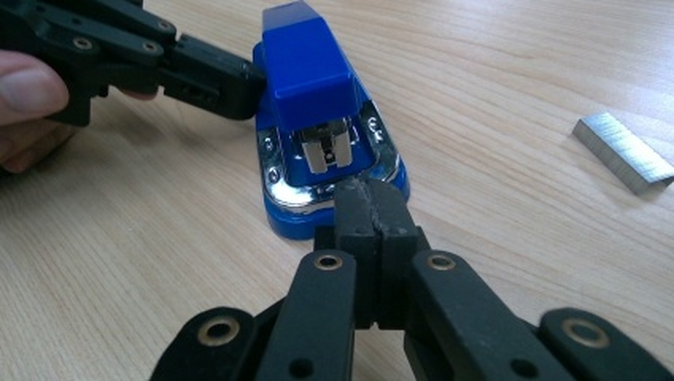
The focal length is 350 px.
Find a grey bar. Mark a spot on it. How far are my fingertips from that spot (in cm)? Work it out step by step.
Where the fingertips would meet: pixel (363, 210), depth ≈ 11.2 cm
Grey bar: pixel (625, 151), depth ≈ 12.9 cm
Forward = object depth − fingertip depth = 12.9 − 11.2 = 1.7 cm
Right of the fingertips ≈ 10.0 cm
Down from the fingertips ≈ -2.1 cm
Distance = √(forward² + right² + down²) = √(1.7² + 10.0² + (-2.1)²) = 10.4 cm
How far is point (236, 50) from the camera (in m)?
0.225
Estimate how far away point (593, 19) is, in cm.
19.2
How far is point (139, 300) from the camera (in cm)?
12.8
